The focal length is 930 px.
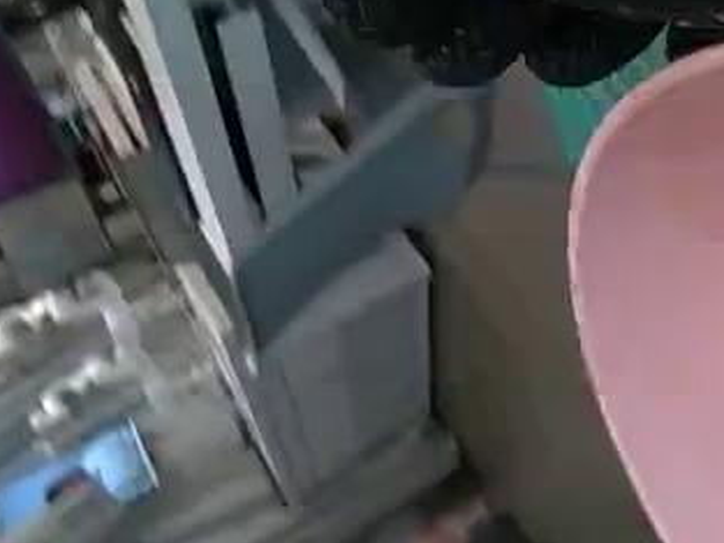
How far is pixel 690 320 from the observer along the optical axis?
17.7 cm

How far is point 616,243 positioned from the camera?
0.555 ft

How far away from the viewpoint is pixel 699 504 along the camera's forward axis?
0.194 m

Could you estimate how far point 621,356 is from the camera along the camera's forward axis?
18.6 cm
